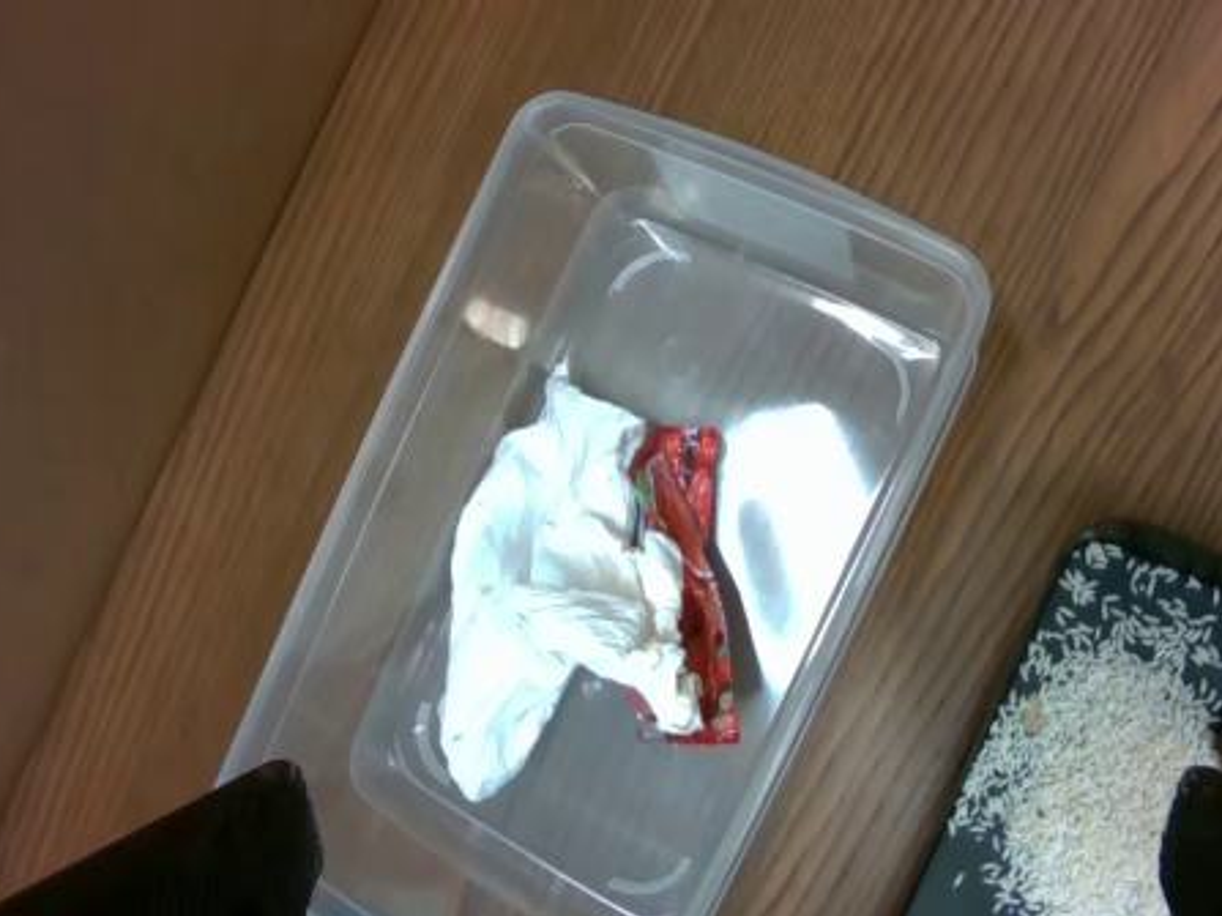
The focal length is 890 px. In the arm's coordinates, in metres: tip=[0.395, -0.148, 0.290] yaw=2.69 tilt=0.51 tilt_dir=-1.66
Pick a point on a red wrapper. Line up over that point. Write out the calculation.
Red wrapper: at (673, 468)
Where the gripper would land: (871, 600)
Error right in the picture ~ -0.085 m
Error up in the picture ~ 0.056 m
Picture right, in the arm's axes = (cos(yaw), sin(yaw)) = (cos(2.69), sin(2.69)) = (-0.900, 0.436)
Picture up, in the arm's axes = (-sin(yaw), cos(yaw)) = (-0.436, -0.900)
Move = error right * picture right + error up * picture up = -0.085 * (-0.900, 0.436) + 0.056 * (-0.436, -0.900) = (0.052, -0.087) m
Target = tip + move = (0.395, -0.148) + (0.052, -0.087) = (0.447, -0.235) m
Length of the move = sqrt(0.052**2 + (-0.087)**2) = 0.101 m
Lined up already (within 0.02 m)? 0.101 >= 0.02, so no
